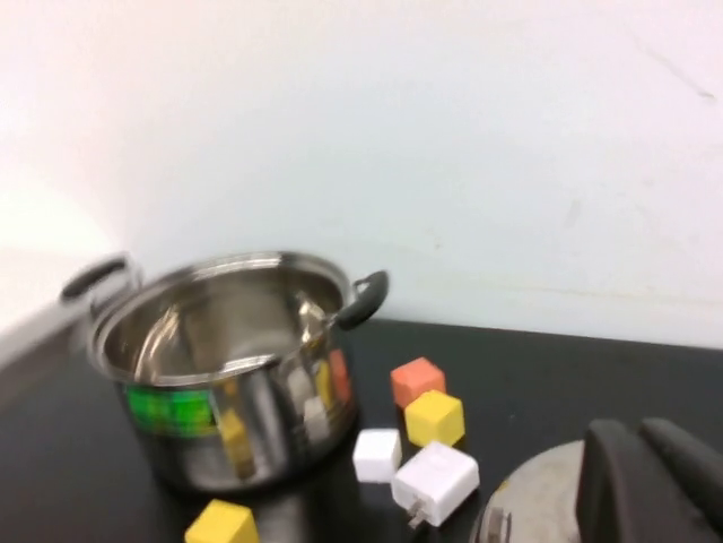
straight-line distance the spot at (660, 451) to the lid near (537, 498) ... 40.3 cm
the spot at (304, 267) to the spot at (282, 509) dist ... 23.7 cm
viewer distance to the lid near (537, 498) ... 47.8 cm
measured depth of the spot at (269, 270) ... 69.3 cm
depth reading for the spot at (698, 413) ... 56.8 cm
